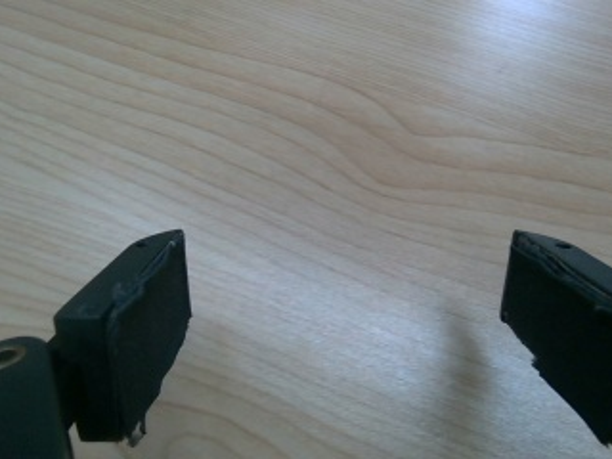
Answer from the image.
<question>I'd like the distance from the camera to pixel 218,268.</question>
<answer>That's 12.6 centimeters.</answer>
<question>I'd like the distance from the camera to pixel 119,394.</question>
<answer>That's 6.5 centimeters.</answer>
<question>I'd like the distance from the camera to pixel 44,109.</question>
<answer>That's 15.9 centimeters.</answer>
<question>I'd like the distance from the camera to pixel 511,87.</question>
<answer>That's 15.9 centimeters.</answer>
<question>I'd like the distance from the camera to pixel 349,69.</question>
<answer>That's 16.5 centimeters.</answer>
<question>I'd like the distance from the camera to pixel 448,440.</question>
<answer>That's 10.3 centimeters.</answer>
